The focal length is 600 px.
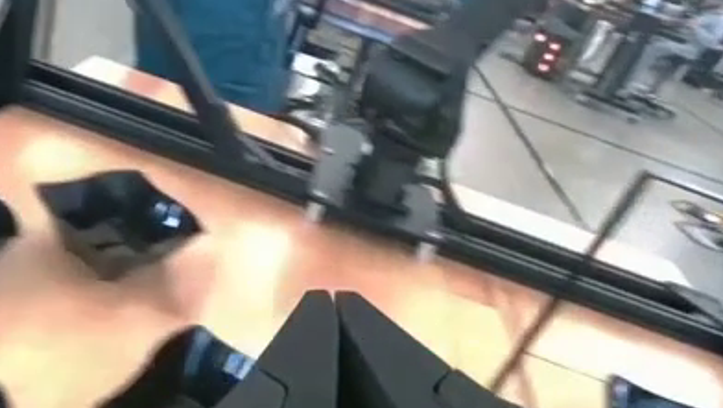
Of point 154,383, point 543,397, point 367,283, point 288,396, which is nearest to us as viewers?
point 288,396

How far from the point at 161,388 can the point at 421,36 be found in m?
0.347

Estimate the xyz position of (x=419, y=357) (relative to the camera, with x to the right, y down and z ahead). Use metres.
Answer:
(0.007, 0.020, 0.078)

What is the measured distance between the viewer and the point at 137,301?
0.354m

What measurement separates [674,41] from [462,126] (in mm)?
4596

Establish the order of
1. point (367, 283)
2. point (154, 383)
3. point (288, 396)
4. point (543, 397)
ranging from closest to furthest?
point (288, 396) < point (154, 383) < point (543, 397) < point (367, 283)

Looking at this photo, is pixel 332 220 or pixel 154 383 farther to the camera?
pixel 332 220

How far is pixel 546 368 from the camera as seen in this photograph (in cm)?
38.8

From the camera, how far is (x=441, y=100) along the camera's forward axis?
0.499 meters

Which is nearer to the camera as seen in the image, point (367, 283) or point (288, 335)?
point (288, 335)

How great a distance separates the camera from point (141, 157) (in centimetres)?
50.7

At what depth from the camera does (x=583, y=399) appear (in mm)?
370

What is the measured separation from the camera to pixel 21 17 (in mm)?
476

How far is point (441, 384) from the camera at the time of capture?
71 millimetres

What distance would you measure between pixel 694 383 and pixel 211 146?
0.463 meters

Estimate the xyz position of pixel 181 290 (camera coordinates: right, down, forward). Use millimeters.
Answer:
(-119, 57, 382)

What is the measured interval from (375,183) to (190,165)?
0.167m

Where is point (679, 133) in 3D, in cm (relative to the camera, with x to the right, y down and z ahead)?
(223.3, -49.3, 464.3)

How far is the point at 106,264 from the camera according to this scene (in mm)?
353

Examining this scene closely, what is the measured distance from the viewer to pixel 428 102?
49.5 centimetres

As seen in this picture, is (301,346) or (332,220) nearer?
(301,346)

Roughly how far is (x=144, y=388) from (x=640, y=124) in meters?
4.963

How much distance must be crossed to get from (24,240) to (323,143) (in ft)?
1.002
